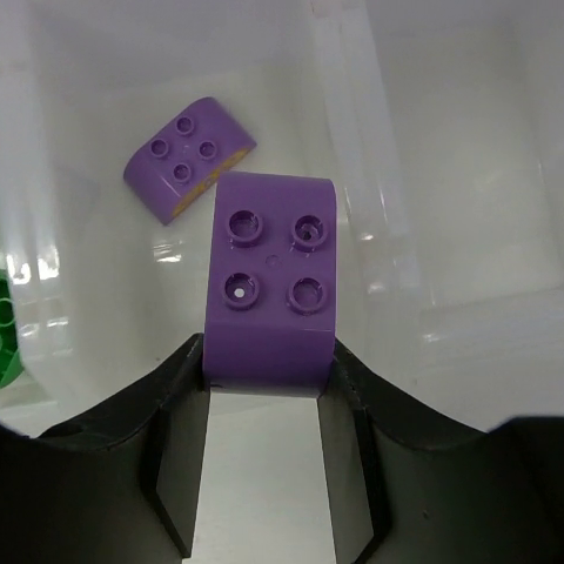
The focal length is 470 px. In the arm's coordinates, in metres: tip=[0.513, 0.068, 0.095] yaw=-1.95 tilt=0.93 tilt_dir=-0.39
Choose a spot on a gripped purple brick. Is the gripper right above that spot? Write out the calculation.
Gripped purple brick: pixel (269, 282)
Going straight down, the gripper lands at: (262, 344)
Error right in the picture ≈ 0.003 m
Error up in the picture ≈ 0.017 m
Picture right, in the arm's axes = (cos(yaw), sin(yaw)) = (cos(-1.95), sin(-1.95)) = (-0.370, -0.929)
Picture up, in the arm's axes = (-sin(yaw), cos(yaw)) = (0.929, -0.370)
Move = error right · picture right + error up · picture up = 0.003 · (-0.370, -0.929) + 0.017 · (0.929, -0.370) = (0.015, -0.009) m
New position = tip + move = (0.513, 0.068) + (0.015, -0.009) = (0.528, 0.059) m
Length of the move = √(0.015² + (-0.009)²) = 0.017 m
Lined up (within 0.02 m)? 0.017 < 0.02, so yes
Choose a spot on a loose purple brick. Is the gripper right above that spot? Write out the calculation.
Loose purple brick: pixel (187, 159)
Going straight down, the gripper lands at: (262, 344)
Error right in the picture ≈ -0.035 m
Error up in the picture ≈ 0.083 m
Picture right, in the arm's axes = (cos(yaw), sin(yaw)) = (cos(-1.95), sin(-1.95)) = (-0.370, -0.929)
Picture up, in the arm's axes = (-sin(yaw), cos(yaw)) = (0.929, -0.370)
Move = error right · picture right + error up · picture up = -0.035 · (-0.370, -0.929) + 0.083 · (0.929, -0.370) = (0.090, 0.002) m
New position = tip + move = (0.513, 0.068) + (0.090, 0.002) = (0.603, 0.070) m
Length of the move = √(0.090² + 0.002²) = 0.090 m
Lined up (within 0.02 m)? 0.090 ≥ 0.02, so no
